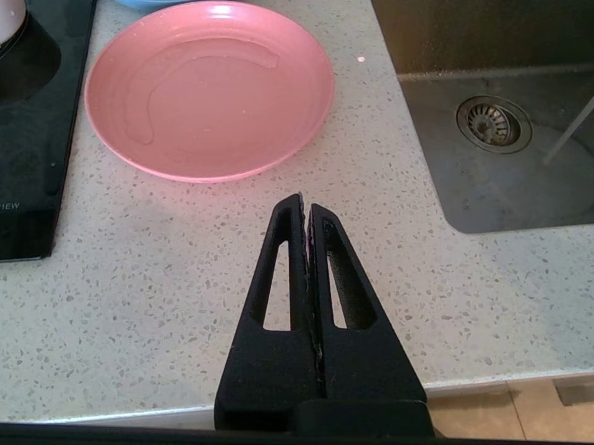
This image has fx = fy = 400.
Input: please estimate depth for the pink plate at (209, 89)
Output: 362 millimeters
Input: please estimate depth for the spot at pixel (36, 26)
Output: 384 millimeters
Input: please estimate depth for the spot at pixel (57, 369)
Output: 242 millimeters
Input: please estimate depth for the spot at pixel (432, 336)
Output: 270 millimeters
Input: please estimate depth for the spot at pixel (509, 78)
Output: 726 millimeters
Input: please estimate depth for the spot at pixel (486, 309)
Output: 282 millimeters
